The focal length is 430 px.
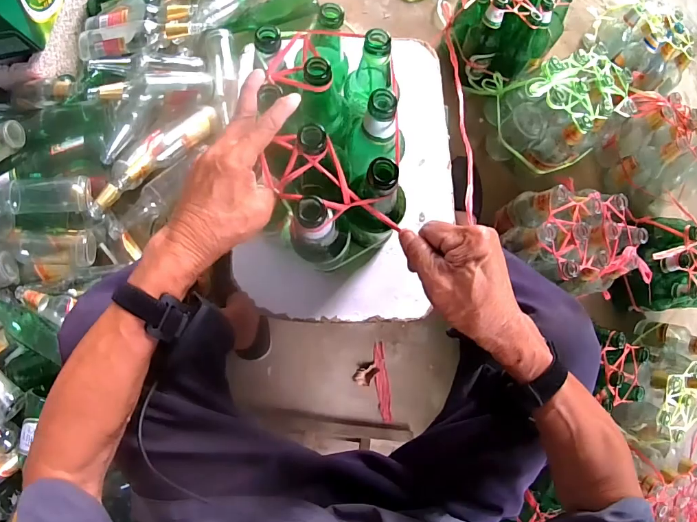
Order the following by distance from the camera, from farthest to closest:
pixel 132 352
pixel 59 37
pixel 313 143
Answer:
pixel 59 37
pixel 313 143
pixel 132 352

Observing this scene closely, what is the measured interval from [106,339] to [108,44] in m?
0.71

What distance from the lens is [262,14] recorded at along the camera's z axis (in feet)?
2.75

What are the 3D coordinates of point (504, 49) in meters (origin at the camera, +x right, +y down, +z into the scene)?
(0.325, -0.407, 0.720)

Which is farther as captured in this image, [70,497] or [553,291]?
[553,291]

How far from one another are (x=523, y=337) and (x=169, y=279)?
28.2 centimetres

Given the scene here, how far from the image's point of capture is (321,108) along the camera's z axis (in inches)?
17.93

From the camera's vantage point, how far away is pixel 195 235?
31.7cm

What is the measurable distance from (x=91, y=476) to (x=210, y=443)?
5.82 inches

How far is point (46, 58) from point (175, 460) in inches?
34.86

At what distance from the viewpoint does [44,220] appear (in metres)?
0.69

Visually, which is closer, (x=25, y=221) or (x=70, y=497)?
(x=70, y=497)

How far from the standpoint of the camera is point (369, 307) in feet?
1.95

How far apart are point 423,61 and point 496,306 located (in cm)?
48.8

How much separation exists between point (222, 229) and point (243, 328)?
1.404ft

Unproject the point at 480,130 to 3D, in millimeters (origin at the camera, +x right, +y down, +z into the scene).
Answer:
(291, -273, 850)

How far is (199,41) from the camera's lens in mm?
833

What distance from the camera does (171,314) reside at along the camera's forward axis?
31.2 cm

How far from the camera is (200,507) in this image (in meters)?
0.37

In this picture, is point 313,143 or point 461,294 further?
point 313,143

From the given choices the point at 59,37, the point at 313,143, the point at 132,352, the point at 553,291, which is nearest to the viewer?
the point at 132,352

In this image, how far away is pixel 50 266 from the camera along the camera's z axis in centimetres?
68.6

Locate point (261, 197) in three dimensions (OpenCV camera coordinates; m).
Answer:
(-0.073, -0.054, 0.347)
